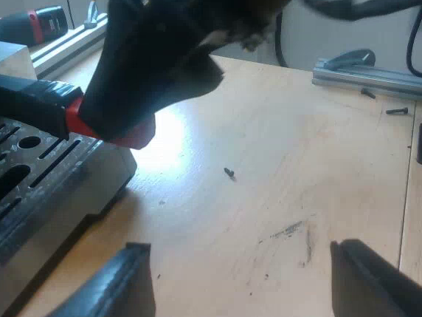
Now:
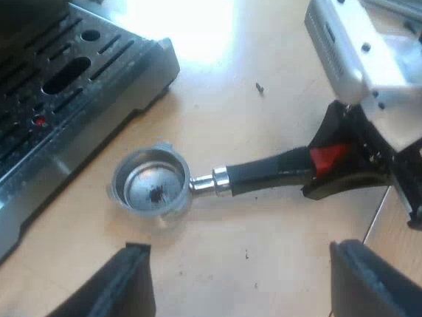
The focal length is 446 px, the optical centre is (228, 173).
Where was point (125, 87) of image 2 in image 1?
[73, 189]
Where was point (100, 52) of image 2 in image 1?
[41, 156]
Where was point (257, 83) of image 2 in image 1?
[225, 168]
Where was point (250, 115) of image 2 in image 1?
[224, 201]
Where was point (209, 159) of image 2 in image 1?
[185, 258]
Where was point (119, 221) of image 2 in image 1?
out of view
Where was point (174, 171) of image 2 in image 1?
hidden
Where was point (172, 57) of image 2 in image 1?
[126, 153]
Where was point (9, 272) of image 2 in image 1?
out of view
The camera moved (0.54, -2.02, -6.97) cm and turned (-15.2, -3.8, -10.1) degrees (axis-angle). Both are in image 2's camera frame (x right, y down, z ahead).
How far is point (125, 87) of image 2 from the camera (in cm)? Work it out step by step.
In image 1: (73, 189)
Lens distortion: small
With the camera's turn undone = (73, 189) rotated by (15.2, 3.8, 10.1) degrees = (111, 45)
Parallax in y = 45 - 87 = -42 px
Pixels from centre = 45 - 173 = -128 px
Depth = (focal length * move down - pixels from centre * move ahead) / parallax = (446 * (-2.02) - (-128) * (-6.97)) / (-42) = (-900.92 - 892.16) / (-42) = -1793.08 / (-42) = 42.7 cm
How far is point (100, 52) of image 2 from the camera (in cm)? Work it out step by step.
In image 1: (41, 156)
Lens distortion: small
With the camera's turn undone = (41, 156) rotated by (15.2, 3.8, 10.1) degrees = (82, 4)
Parallax in y = 4 - 52 = -48 px
Pixels from centre = 4 - 173 = -169 px
Depth = (focal length * move down - pixels from centre * move ahead) / parallax = (446 * (-2.02) - (-169) * (-6.97)) / (-48) = (-900.92 - 1177.93) / (-48) = -2078.85 / (-48) = 43.3 cm
